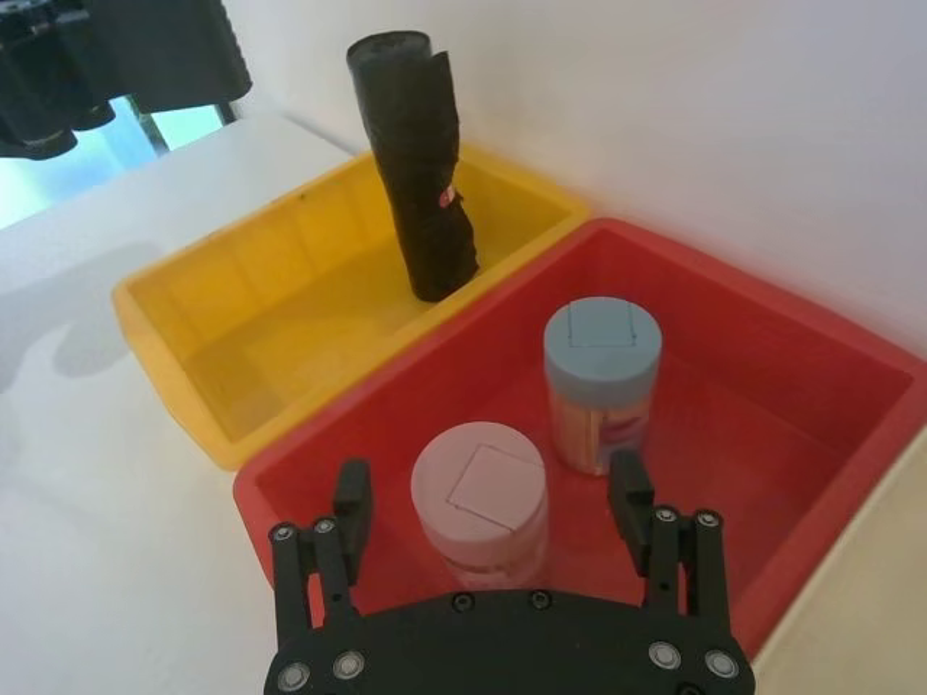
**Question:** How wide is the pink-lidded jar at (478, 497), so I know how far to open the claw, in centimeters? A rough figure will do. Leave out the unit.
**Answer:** 5

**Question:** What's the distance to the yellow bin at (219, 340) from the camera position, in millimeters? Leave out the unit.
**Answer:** 397

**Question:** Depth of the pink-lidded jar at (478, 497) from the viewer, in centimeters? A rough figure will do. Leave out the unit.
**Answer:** 20

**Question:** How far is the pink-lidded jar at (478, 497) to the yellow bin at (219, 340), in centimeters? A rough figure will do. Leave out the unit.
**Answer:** 27

